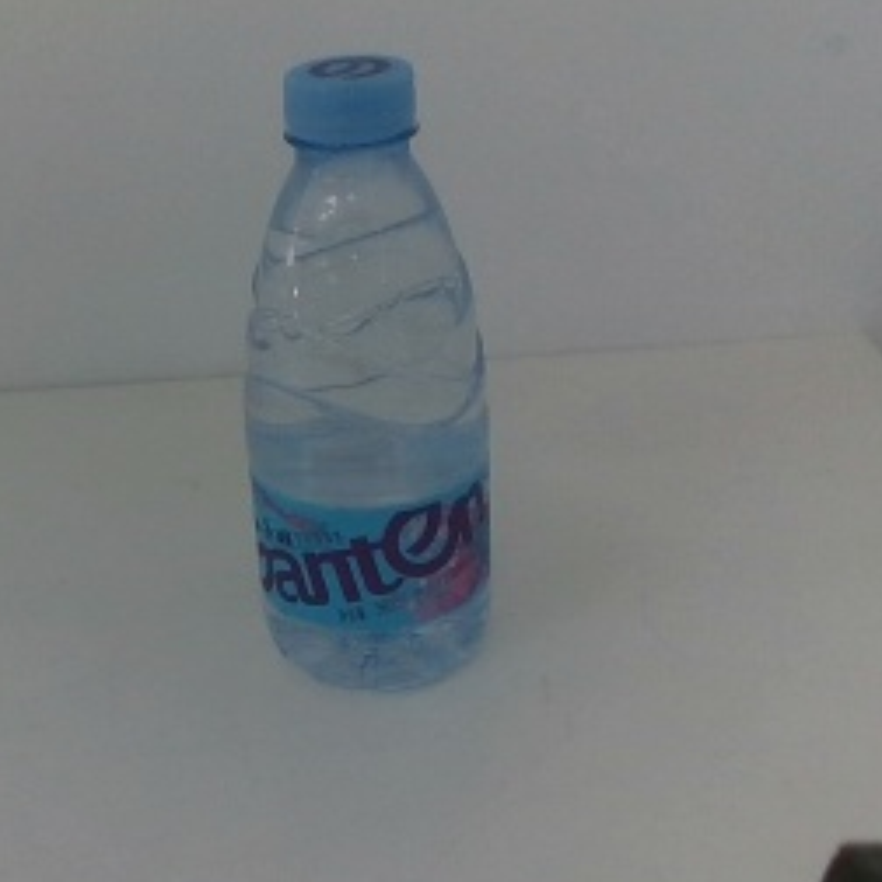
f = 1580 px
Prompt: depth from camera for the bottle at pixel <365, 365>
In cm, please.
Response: 39.2 centimeters

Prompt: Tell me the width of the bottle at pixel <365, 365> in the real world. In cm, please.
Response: 5.9 centimeters

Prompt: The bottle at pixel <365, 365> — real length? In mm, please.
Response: 164 millimeters

